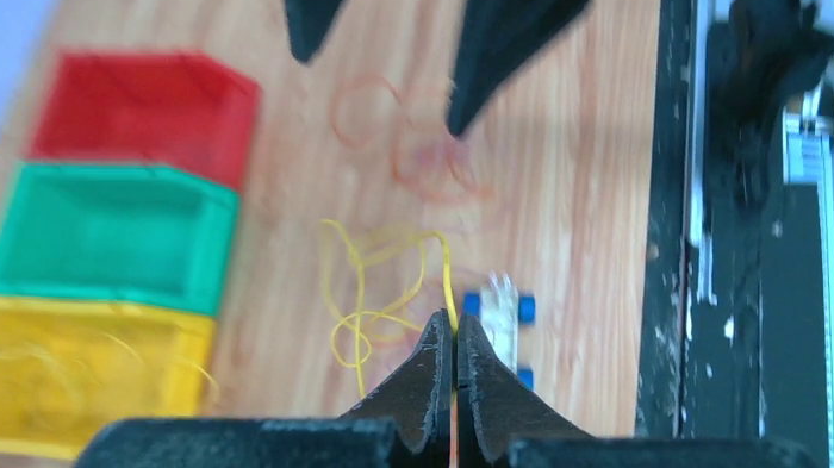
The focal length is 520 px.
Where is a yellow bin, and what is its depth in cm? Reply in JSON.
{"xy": [69, 366], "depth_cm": 48.1}
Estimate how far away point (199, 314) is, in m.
0.45
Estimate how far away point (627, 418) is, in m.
0.44
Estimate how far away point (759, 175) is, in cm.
48.2
